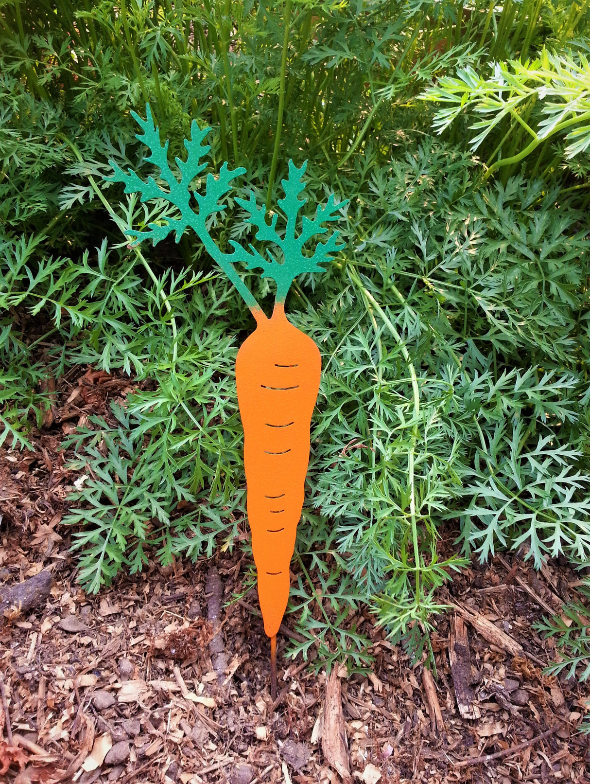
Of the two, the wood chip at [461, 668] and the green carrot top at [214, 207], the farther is the wood chip.
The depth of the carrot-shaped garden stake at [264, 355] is 0.488 meters.
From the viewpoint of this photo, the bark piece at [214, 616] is 0.593 meters away.
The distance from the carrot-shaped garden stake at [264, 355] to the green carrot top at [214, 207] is 0.102 meters.
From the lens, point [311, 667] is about 0.566 meters away.
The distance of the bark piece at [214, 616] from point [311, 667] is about 0.089 meters.
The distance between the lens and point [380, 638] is 0.594 meters.
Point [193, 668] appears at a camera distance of 0.567 meters.
